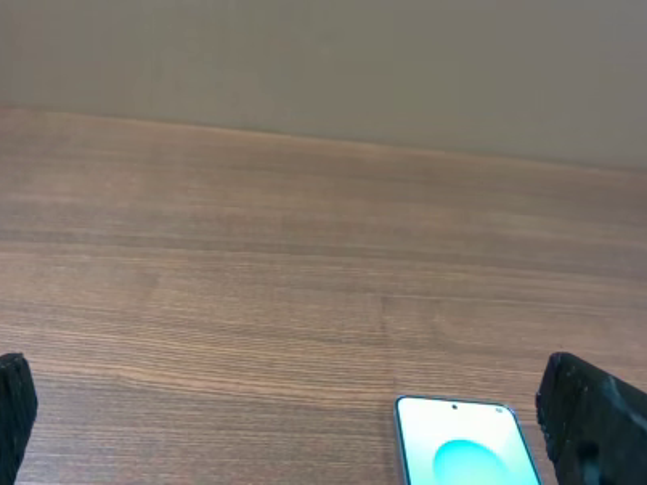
1. how far left right up down to get on the phone
(A) 9.1 cm to the left, then 16.5 cm up
(B) 9.1 cm to the right, then 16.5 cm down
(C) 9.1 cm to the left, then 16.5 cm down
(D) 9.1 cm to the right, then 16.5 cm up
(B) 9.1 cm to the right, then 16.5 cm down
2. How far forward along the gripper's pointing direction does the phone sit relative to the gripper's fingertips?
(A) 12.2 cm
(B) 24.5 cm
(C) 99.2 cm
(D) 49.3 cm
(A) 12.2 cm
